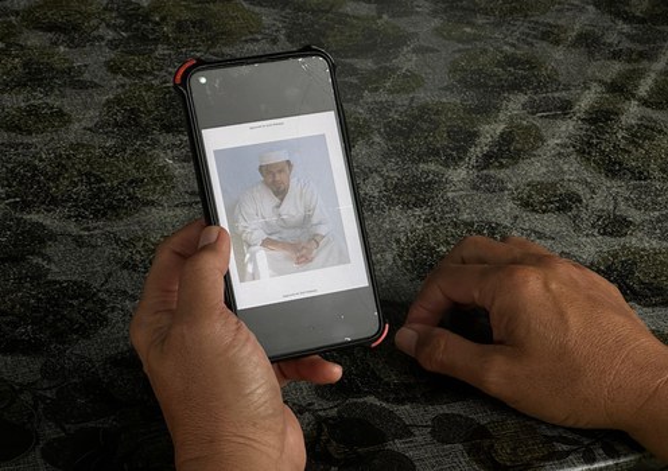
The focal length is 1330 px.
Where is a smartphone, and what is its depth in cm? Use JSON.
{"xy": [282, 198], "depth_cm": 70.6}
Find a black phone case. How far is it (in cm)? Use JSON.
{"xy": [205, 175], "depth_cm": 69.5}
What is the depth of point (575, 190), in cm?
83.6
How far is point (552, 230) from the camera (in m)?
0.81
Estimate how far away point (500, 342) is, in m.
0.71
